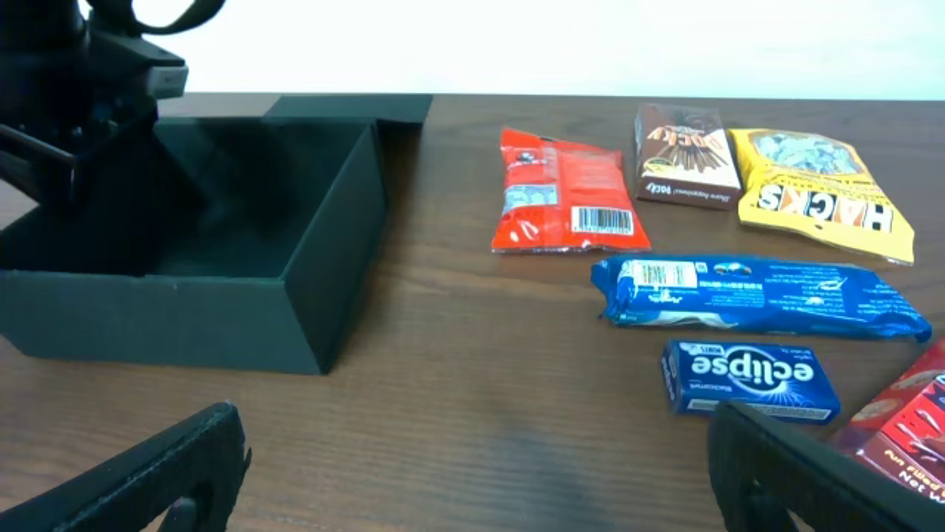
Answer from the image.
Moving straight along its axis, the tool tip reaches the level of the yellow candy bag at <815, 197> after 27.4 centimetres.
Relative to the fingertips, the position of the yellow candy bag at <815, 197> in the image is higher.
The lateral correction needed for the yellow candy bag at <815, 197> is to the right.
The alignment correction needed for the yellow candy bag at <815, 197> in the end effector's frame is 25.8 centimetres to the right and 3.1 centimetres down.
